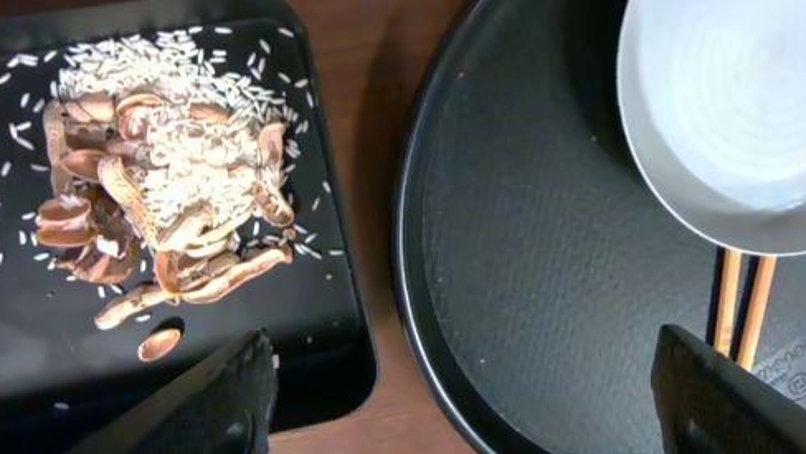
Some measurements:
* **gap fingertips the black tray located at (550, 263) (mm):** 191
